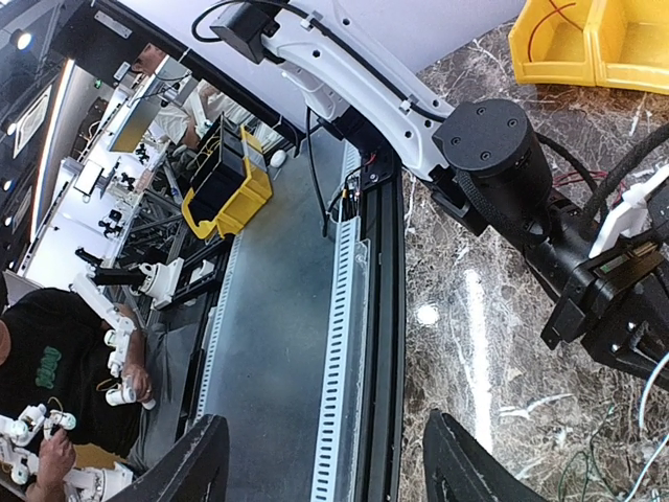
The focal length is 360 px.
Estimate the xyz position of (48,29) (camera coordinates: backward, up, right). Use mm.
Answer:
(-2670, 2515, -3131)

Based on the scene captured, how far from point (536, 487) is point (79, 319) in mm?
1095

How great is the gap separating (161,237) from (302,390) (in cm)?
342.3

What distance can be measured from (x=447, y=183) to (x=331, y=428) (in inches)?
12.62

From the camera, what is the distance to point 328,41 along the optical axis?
23.3 cm

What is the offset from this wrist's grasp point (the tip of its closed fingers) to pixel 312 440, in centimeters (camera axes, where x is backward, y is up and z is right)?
(-33.1, -19.4, -1.7)

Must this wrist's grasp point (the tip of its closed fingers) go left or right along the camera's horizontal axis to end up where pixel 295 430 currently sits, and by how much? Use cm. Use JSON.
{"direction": "left", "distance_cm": 4.1}

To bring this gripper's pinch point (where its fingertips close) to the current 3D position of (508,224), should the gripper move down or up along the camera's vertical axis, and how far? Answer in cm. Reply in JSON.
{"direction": "up", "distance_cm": 7.0}

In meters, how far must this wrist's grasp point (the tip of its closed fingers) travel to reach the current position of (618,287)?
0.16

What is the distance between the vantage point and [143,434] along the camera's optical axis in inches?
32.36

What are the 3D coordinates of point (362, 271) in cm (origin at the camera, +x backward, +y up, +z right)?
(-50.4, -2.7, 5.3)

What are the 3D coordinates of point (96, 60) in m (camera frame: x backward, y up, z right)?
(-0.682, 0.478, -0.569)

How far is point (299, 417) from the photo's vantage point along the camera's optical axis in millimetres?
458

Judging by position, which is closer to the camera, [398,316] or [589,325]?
[589,325]

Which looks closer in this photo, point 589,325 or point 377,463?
point 589,325

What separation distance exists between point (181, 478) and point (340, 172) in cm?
63.9

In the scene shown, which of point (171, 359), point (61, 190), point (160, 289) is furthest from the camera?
point (61, 190)

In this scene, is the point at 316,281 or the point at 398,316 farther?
the point at 316,281

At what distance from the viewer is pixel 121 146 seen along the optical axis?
0.92 m

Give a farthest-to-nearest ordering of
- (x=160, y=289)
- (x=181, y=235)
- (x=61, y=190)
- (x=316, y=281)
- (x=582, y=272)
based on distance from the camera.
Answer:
(x=181, y=235)
(x=61, y=190)
(x=160, y=289)
(x=316, y=281)
(x=582, y=272)

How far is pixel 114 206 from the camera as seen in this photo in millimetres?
2989

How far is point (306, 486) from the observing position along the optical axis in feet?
1.28

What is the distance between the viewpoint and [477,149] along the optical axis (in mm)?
188

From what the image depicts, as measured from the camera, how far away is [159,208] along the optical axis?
3.35 metres

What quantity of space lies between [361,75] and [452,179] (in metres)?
0.11

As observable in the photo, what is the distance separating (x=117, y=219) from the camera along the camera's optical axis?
3.03 meters

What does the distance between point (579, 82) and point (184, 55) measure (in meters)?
0.75
